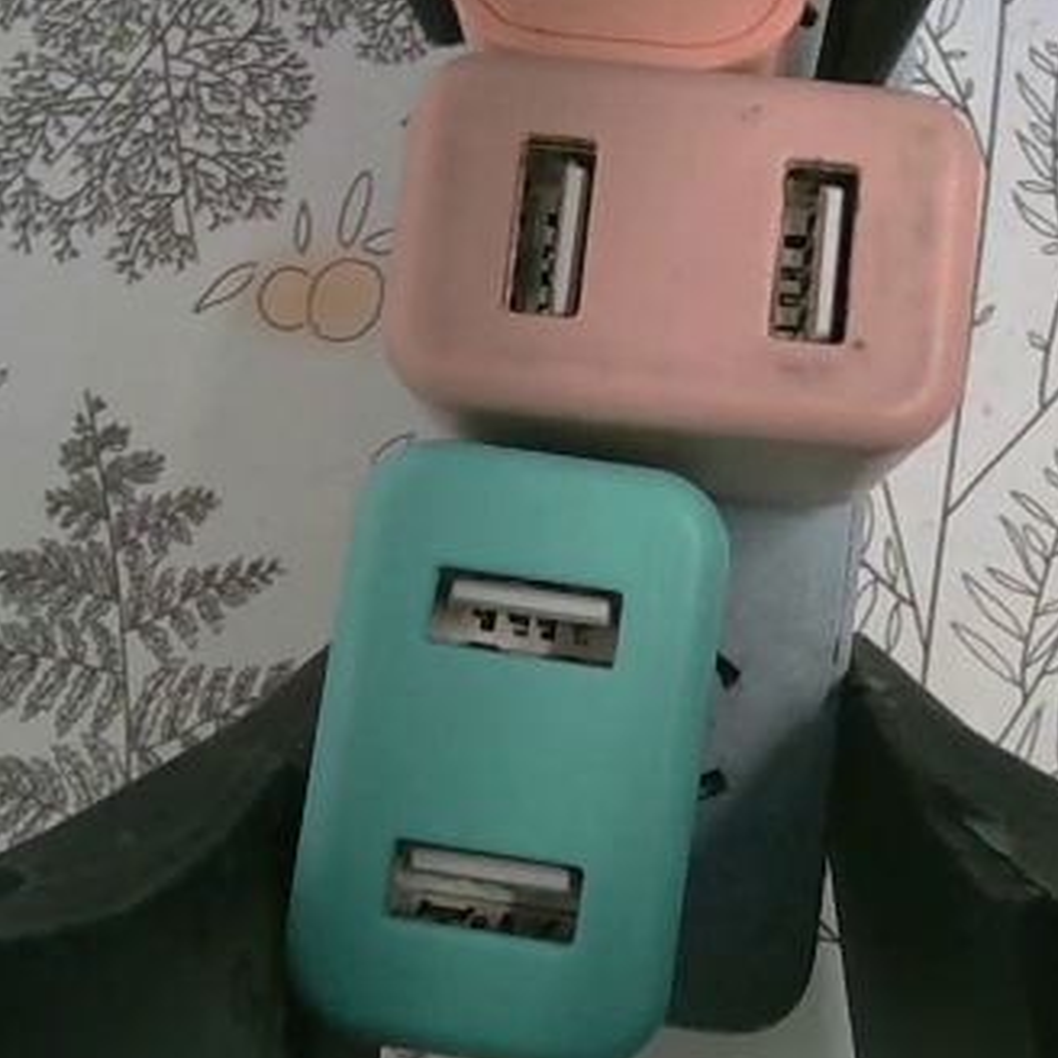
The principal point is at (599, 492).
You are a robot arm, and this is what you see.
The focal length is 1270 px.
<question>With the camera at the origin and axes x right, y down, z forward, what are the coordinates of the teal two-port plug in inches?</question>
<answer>[-0.2, 0.7, 3.2]</answer>
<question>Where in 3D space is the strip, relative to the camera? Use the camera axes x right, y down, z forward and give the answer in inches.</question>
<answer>[0.7, 0.6, 4.8]</answer>
